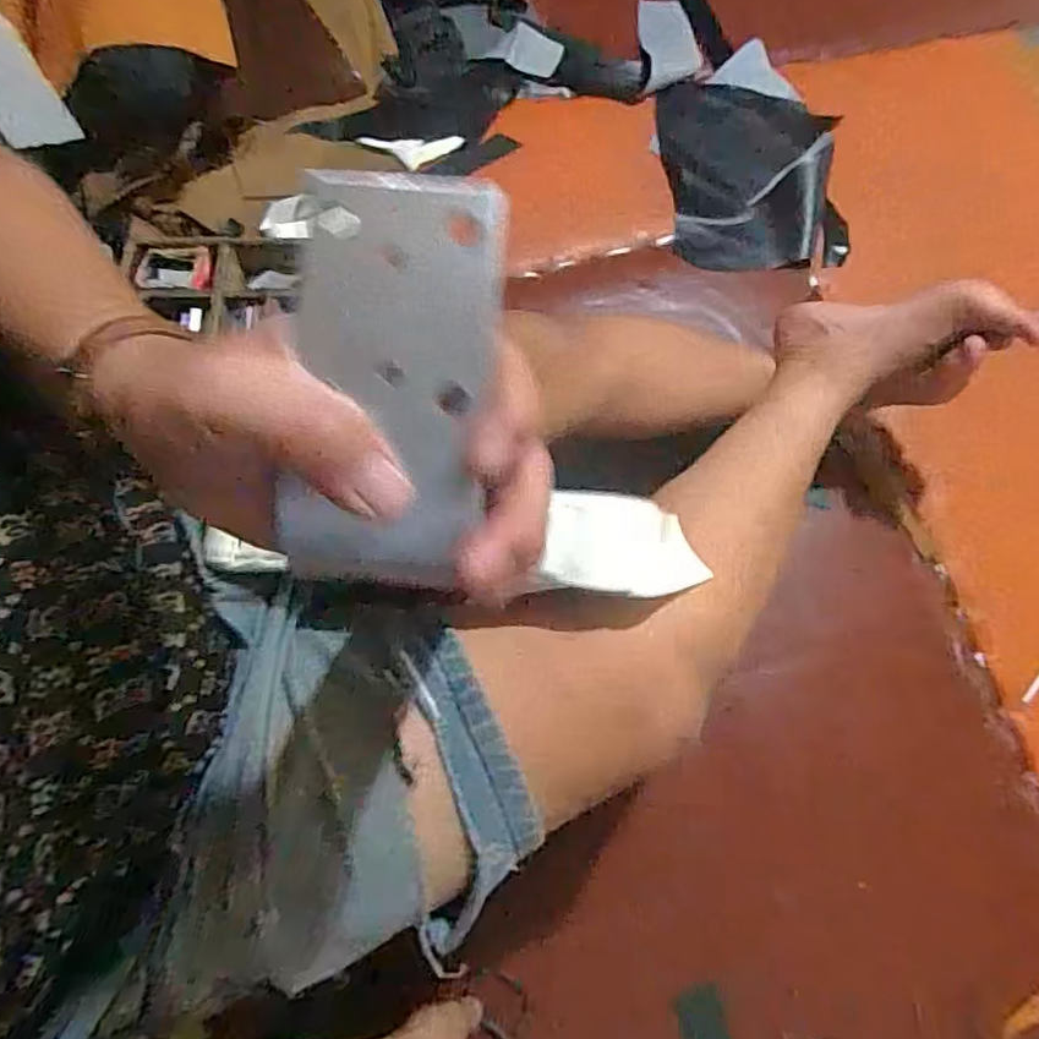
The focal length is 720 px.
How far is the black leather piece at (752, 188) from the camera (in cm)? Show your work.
Opposite edges: (655, 122), (838, 122)
Physical span ≈ 24.3 cm
Span in pixels = 838 - 655 = 183 px
Depth = focal length × physical span / span in pixels = 720 × 24.3 / 183 = 95.6 cm
